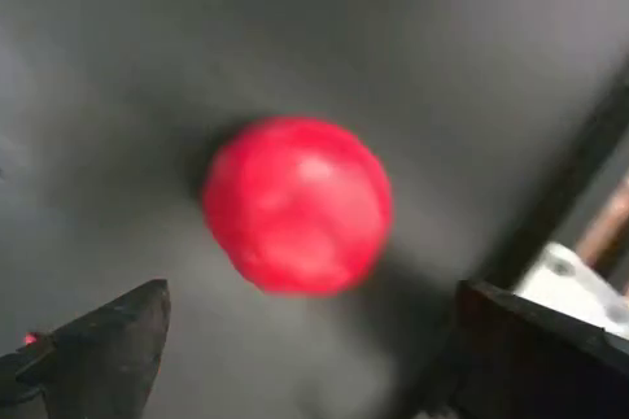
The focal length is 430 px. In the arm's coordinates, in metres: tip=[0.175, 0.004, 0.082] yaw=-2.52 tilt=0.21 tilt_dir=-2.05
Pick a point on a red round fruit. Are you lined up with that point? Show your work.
Red round fruit: pixel (297, 200)
Going straight down, the gripper lands at: (291, 254)
Offset right in the picture ≈ 0.003 m
Offset up in the picture ≈ 0.019 m
Picture right, in the arm's axes = (cos(yaw), sin(yaw)) = (cos(-2.52), sin(-2.52)) = (-0.813, -0.582)
Picture up, in the arm's axes = (-sin(yaw), cos(yaw)) = (0.582, -0.813)
Move = offset right * picture right + offset up * picture up = 0.003 * (-0.813, -0.582) + 0.019 * (0.582, -0.813) = (0.009, -0.017) m
Goal = tip + move = (0.175, 0.004) + (0.009, -0.017) = (0.184, -0.013) m
Length of the move = sqrt(0.009^2 + (-0.017)^2) = 0.019 m
Lined up (within 0.02 m)? 0.019 < 0.02, so yes
